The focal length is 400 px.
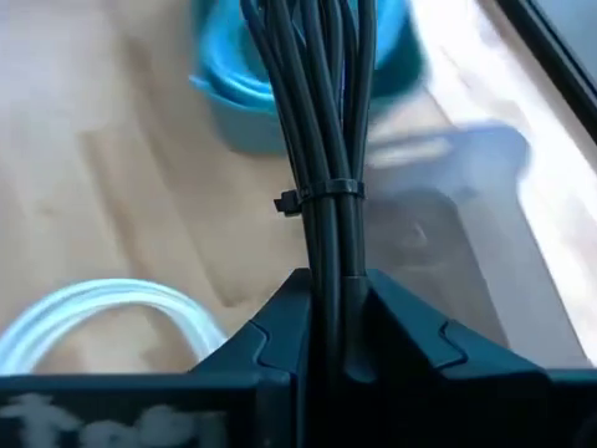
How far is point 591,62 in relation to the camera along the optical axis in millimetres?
388

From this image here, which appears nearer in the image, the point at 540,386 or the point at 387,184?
the point at 540,386

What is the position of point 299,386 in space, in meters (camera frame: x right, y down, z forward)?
(0.000, 0.024, 0.060)

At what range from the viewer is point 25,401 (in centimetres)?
3.5

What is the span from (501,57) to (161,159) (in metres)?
0.319

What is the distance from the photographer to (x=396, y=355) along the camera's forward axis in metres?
0.079

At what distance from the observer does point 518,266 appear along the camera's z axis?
308mm

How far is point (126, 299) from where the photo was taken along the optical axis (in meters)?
0.250

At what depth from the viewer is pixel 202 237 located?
27.4cm

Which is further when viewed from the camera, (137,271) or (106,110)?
(106,110)

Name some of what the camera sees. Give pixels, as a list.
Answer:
- bundled black USB cable (321, 137)

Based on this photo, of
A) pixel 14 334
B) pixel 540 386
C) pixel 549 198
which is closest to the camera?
pixel 540 386

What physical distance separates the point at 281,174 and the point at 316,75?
0.189m

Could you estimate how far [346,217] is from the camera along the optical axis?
10.2 cm

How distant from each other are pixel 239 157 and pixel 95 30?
0.150 m

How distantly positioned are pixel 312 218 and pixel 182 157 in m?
0.208

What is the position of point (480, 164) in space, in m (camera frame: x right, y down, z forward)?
(0.151, -0.049, 0.330)

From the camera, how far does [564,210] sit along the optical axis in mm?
331
